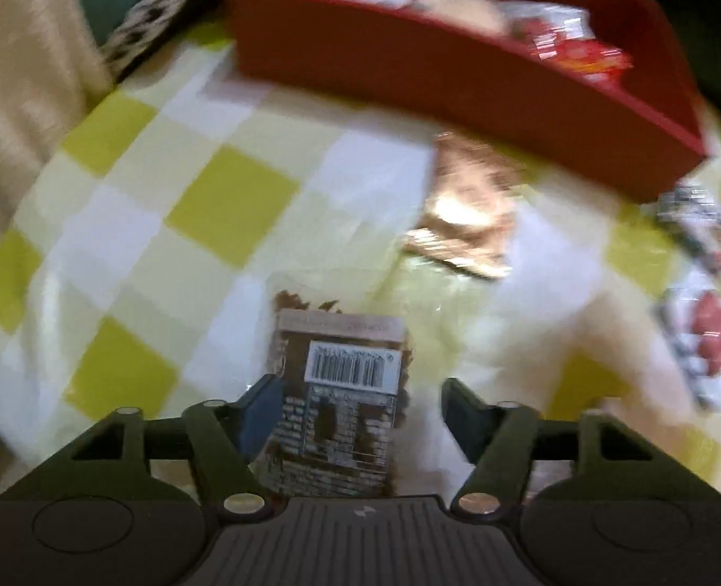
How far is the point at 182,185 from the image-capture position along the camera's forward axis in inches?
7.77

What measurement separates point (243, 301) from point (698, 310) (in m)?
0.28

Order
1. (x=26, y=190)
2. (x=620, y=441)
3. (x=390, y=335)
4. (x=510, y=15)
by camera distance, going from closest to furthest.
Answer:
(x=620, y=441) < (x=390, y=335) < (x=26, y=190) < (x=510, y=15)

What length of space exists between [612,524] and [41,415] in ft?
0.81

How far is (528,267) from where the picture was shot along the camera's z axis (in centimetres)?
20.3

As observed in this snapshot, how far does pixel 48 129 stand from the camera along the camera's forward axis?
0.18 meters

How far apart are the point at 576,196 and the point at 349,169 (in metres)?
0.14

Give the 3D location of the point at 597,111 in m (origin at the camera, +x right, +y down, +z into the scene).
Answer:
(0.126, -0.097, 0.169)

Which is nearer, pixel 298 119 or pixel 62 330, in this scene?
pixel 62 330

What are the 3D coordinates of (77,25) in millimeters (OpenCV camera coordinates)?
(-161, -152, 143)

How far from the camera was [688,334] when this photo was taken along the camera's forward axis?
194mm

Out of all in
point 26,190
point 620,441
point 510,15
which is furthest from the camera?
point 510,15

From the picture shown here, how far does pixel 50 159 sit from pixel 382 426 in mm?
253

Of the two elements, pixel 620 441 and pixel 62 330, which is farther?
pixel 62 330

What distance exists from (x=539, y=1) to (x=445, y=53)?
19.7 cm

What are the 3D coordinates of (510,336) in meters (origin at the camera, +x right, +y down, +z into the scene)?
(0.077, 0.022, 0.194)

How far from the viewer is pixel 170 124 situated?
20.5cm

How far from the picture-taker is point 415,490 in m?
0.17

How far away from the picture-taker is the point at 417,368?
0.19m

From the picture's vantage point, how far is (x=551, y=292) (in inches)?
7.89

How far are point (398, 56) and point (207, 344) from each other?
17.4cm

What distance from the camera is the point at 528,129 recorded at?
0.665 ft

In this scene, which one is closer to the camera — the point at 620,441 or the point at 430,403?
the point at 620,441
